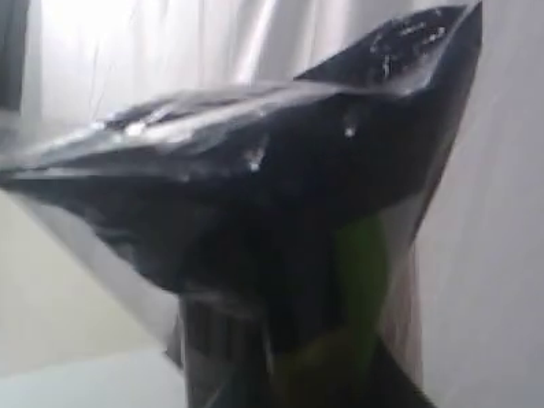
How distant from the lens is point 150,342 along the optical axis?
3.933 feet

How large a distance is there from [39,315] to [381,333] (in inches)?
48.74

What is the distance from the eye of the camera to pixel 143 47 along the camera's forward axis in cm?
141.9

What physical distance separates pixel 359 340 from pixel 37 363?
108.4cm

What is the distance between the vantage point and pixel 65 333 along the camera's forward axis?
119.4 centimetres

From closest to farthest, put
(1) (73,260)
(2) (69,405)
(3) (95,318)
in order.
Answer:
(2) (69,405) → (3) (95,318) → (1) (73,260)

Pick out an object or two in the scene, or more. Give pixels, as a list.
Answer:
- blue-ended spaghetti packet [278,163]

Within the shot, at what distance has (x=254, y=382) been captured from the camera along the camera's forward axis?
9.6cm

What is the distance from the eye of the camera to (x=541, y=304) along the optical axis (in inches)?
27.17

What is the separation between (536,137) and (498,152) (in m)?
0.049

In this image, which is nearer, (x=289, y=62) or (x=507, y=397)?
(x=507, y=397)

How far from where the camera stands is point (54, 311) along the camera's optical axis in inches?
49.96

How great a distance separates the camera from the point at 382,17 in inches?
33.37

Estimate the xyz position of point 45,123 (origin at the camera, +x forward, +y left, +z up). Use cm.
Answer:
(192.4, 63.0, 22.4)

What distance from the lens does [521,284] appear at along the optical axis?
0.709 metres

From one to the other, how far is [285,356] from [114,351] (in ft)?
3.658

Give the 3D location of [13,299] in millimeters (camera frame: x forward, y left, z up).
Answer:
(1297, 484, -178)

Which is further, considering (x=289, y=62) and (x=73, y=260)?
(x=73, y=260)
